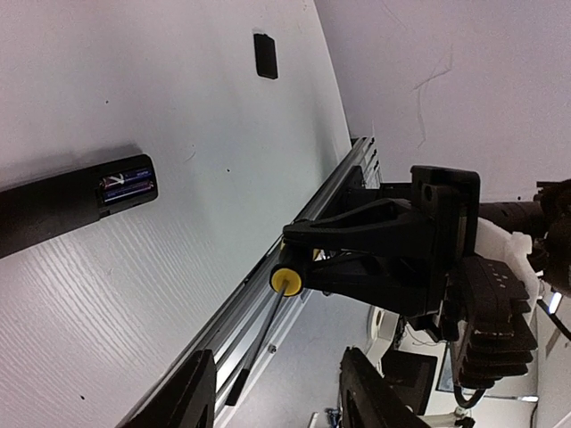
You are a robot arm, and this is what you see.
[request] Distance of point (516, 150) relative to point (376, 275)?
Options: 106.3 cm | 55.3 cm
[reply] 55.3 cm
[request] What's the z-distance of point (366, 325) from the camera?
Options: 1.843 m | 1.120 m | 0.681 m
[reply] 0.681 m
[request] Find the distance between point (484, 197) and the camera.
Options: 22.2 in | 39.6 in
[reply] 22.2 in
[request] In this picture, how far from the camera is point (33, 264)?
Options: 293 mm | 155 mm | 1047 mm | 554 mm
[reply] 155 mm
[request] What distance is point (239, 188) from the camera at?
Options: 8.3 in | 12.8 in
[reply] 12.8 in
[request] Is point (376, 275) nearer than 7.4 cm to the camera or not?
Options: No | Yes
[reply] No
